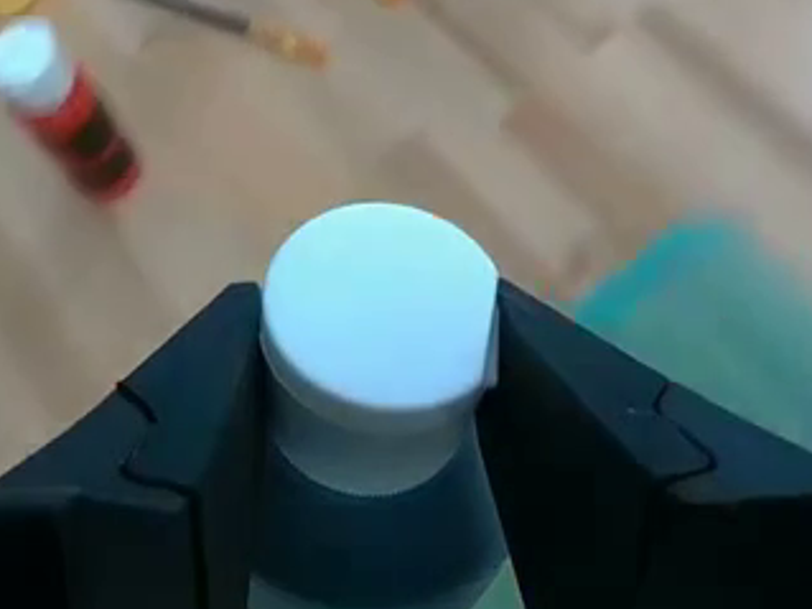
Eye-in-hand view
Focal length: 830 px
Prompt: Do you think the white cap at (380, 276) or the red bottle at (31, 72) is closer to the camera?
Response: It looks like the white cap is nearer.

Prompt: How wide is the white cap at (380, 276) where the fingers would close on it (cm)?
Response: Probably around 2.4 cm.

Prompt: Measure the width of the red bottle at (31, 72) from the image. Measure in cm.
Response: 2.8 cm

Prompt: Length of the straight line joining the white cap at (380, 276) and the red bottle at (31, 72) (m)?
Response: I'd say 0.241 m.

